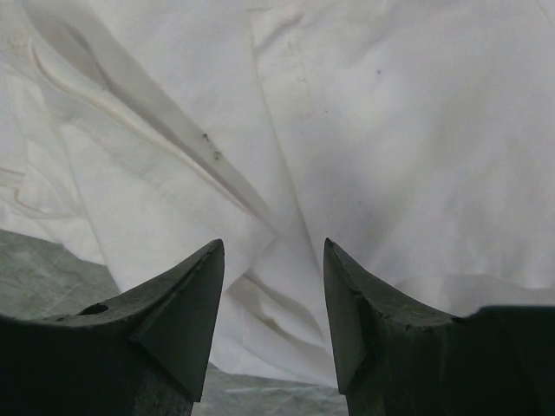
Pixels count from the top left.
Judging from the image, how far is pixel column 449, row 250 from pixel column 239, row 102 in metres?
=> Around 0.156 meters
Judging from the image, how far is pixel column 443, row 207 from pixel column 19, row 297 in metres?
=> Around 0.271 meters
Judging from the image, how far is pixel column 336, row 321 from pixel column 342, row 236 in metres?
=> Around 0.108 meters
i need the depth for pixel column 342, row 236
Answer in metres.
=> Around 0.212 meters
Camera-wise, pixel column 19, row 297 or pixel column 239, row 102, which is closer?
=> Pixel column 239, row 102
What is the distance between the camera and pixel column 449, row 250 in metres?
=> Around 0.215 meters
